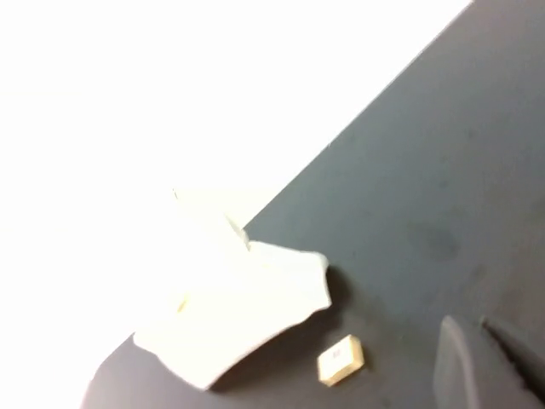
the eraser grasp width = 27 millimeters
closer to camera (the eraser vs the pencil case) = the eraser
the eraser at (x=341, y=360) distance from the pencil case at (x=238, y=315) = 119 millimeters
